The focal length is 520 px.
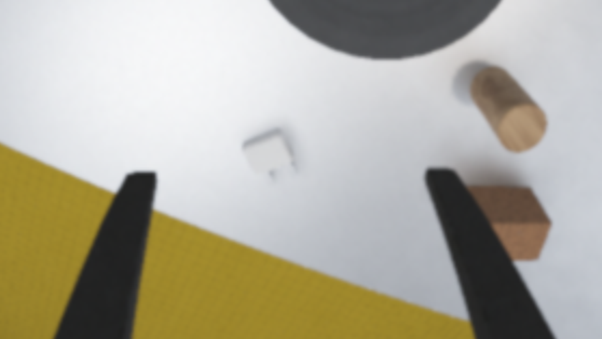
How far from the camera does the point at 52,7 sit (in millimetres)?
377

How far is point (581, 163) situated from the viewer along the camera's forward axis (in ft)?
1.498

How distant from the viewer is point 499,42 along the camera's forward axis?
1.297 feet

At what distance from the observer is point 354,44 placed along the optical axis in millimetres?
377

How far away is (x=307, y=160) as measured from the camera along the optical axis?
45.4 cm

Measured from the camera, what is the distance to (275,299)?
61.35 inches

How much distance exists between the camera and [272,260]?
1.473 metres

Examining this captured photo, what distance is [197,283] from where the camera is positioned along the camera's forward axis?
1529 millimetres

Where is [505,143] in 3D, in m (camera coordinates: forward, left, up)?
(0.359, -0.149, 0.017)
